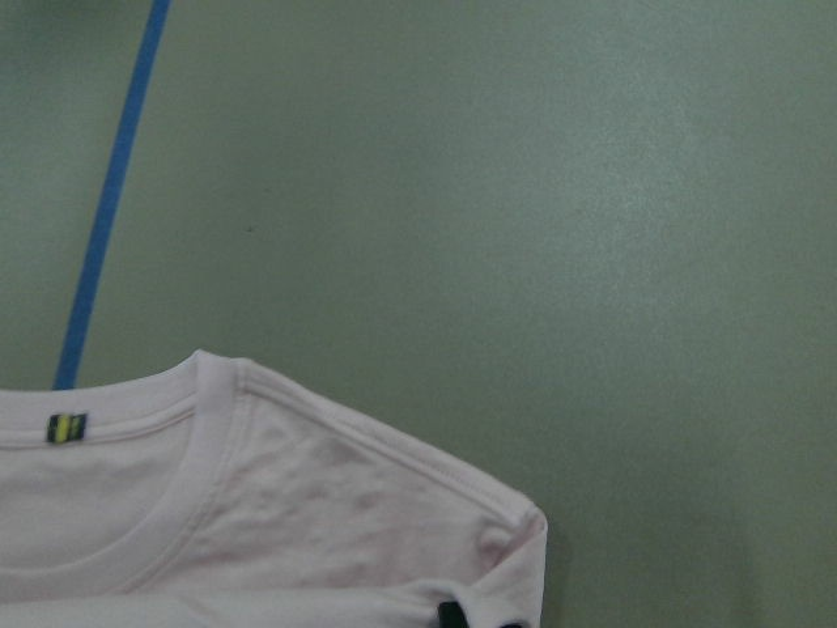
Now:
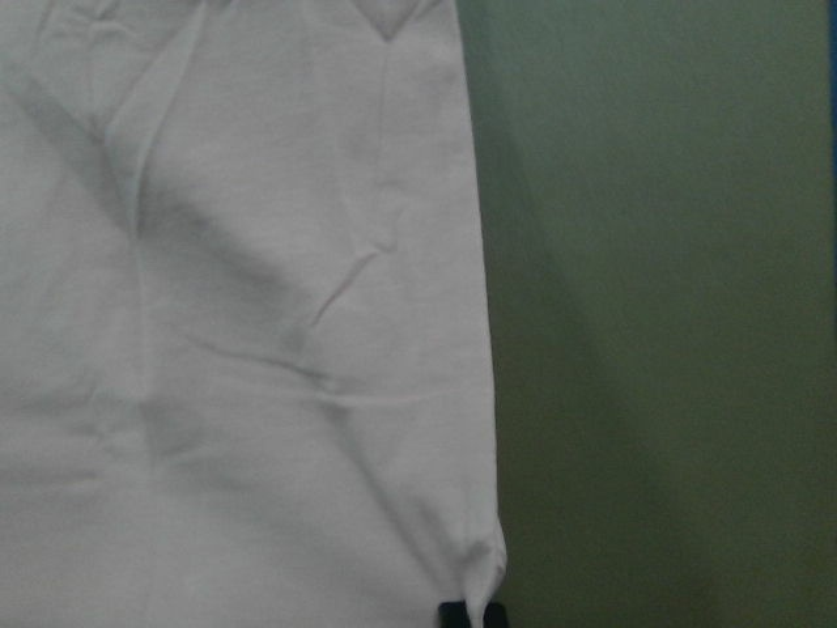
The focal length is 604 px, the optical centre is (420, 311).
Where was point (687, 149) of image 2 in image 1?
out of view
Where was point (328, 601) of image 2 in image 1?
out of view
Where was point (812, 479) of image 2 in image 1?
out of view
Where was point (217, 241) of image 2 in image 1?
out of view
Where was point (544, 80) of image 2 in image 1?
out of view
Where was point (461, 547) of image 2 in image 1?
out of view
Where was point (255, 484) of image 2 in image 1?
out of view
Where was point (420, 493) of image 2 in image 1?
out of view
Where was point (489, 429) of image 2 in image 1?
out of view
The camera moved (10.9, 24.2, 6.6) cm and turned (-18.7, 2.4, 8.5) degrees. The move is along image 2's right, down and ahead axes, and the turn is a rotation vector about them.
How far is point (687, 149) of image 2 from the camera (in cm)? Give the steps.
Match in image 1: out of view, so can't triangulate
Estimated depth ≈ 18.0 cm
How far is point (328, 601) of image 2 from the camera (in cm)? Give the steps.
Match in image 1: out of view, so can't triangulate
Estimated depth ≈ 18.4 cm
